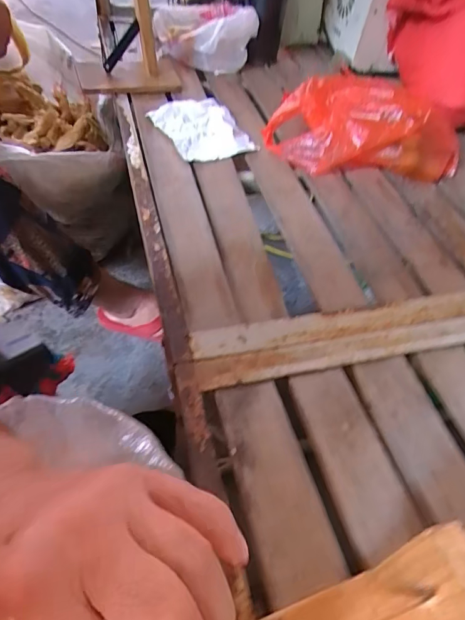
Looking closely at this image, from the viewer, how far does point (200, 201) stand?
0.558 m

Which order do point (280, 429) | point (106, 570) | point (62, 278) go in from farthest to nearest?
point (62, 278), point (280, 429), point (106, 570)

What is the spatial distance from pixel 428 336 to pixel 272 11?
2.262 feet

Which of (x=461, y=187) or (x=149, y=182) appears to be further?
(x=461, y=187)

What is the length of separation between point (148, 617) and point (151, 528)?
29 millimetres

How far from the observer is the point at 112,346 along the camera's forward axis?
2.661 feet

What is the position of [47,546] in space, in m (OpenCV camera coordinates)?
(-0.061, 0.078, 0.135)

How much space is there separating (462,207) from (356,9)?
51.5cm

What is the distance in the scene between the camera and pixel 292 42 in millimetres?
902

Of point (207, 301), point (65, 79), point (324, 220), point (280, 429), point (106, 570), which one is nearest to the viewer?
point (106, 570)

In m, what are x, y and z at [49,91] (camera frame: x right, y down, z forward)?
(-0.371, -0.444, 0.819)

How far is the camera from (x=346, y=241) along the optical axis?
53.4 centimetres

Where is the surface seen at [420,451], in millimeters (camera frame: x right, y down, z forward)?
(166, 125, 366)

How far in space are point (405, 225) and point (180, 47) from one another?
0.593 m

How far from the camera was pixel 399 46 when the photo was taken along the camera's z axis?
0.800 m

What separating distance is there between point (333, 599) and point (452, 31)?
81.8cm

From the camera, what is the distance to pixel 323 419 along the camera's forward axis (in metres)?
0.371

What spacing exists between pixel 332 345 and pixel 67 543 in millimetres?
337

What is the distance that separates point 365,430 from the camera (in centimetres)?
37.1

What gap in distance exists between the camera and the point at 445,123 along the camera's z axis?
2.018 feet

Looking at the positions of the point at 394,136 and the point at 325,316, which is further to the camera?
the point at 394,136

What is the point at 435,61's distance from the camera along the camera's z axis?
2.287 feet

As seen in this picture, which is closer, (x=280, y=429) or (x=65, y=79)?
(x=280, y=429)
